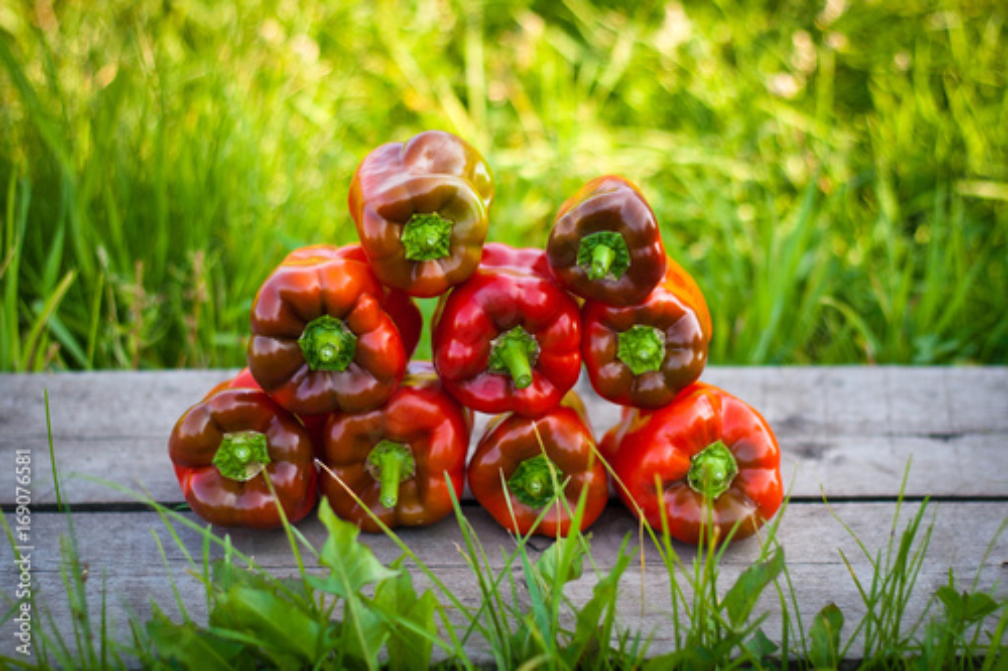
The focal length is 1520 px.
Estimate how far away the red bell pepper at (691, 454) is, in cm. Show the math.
Edges: (603, 454), (780, 455)
Physical size ≈ 9.1 cm
Apparent size = sqrt((780 - 603)^2 + (455 - 454)^2) = 177 px
Depth = focal length * physical size / apparent size = 1520 * 9.1 / 177 = 78.1 cm
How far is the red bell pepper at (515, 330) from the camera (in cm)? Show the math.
Edges: (501, 243), (501, 413)
Physical size ≈ 8.5 cm
Apparent size = 413 - 243 = 170 px
Depth = focal length * physical size / apparent size = 1520 * 8.5 / 170 = 76.0 cm
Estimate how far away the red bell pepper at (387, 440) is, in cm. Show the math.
Edges: (410, 362), (409, 527)
Physical size ≈ 8.5 cm
Apparent size = sqrt((410 - 409)^2 + (527 - 362)^2) = 165 px
Depth = focal length * physical size / apparent size = 1520 * 8.5 / 165 = 78.3 cm
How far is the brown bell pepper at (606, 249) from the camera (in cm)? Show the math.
Edges: (609, 175), (609, 306)
Physical size ≈ 6.4 cm
Apparent size = 306 - 175 = 131 px
Depth = focal length * physical size / apparent size = 1520 * 6.4 / 131 = 74.3 cm
